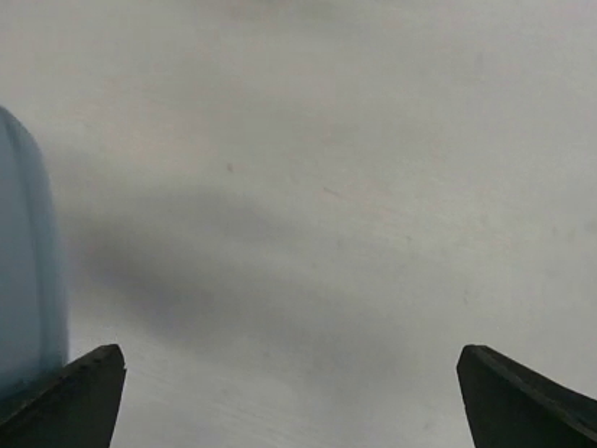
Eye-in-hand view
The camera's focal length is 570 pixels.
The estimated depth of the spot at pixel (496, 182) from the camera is 0.33 metres.
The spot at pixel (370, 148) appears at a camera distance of 0.33 metres.
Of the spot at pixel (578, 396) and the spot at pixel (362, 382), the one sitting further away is the spot at pixel (362, 382).
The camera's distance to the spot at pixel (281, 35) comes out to 0.34 metres.
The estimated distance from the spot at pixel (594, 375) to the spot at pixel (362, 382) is 0.13 metres.
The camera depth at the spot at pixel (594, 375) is 0.31 metres.
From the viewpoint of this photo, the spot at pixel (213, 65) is 0.35 metres away.
